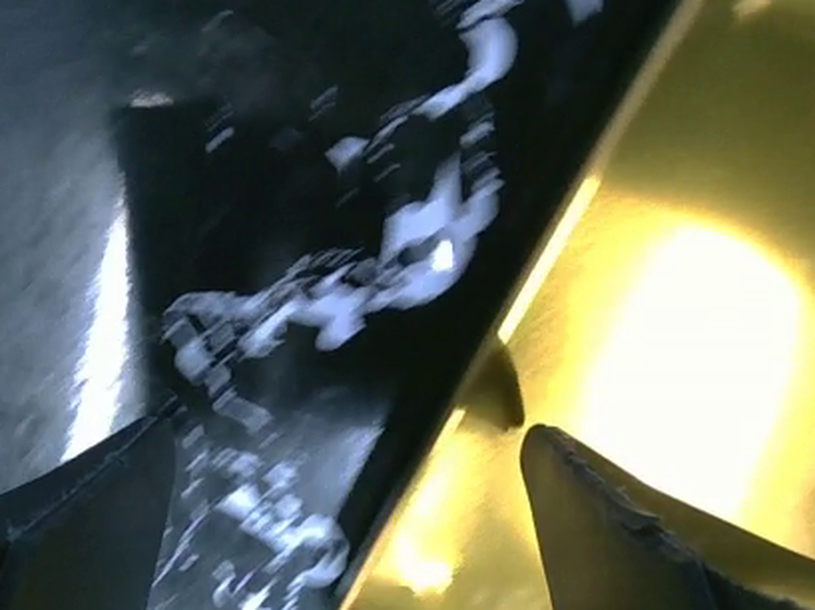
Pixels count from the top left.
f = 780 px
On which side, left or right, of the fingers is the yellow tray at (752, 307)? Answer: right
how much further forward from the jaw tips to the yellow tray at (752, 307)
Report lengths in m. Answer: 0.022
